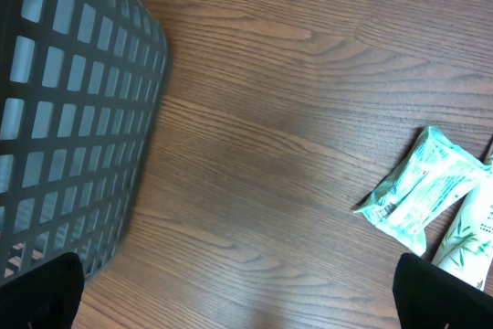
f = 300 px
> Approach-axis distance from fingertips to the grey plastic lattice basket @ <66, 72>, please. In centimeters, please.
Approximately 14.2 cm.
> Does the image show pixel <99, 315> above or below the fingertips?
Pixel <99, 315> appears below the fingertips in the image.
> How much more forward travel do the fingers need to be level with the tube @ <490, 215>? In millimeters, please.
Around 187 mm forward.
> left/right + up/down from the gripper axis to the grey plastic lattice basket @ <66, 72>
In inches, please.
It's 4.6 in to the left and 1.6 in up.
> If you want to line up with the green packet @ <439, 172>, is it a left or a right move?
Right, no doubt.
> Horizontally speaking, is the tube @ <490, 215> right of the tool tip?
Yes
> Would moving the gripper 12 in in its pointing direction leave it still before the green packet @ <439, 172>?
No
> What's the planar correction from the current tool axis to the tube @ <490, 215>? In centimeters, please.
The alignment correction needed for the tube @ <490, 215> in gripper coordinates is 27.5 cm to the right and 11.3 cm down.
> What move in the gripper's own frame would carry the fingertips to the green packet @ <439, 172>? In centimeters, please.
Using the gripper's own axes, the move from the fingertips to the green packet @ <439, 172> is 21.8 cm to the right, 7.0 cm down and 20.5 cm forward.
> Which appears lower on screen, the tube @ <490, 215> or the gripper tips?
In the image, the gripper tips appear lower than the tube @ <490, 215>.
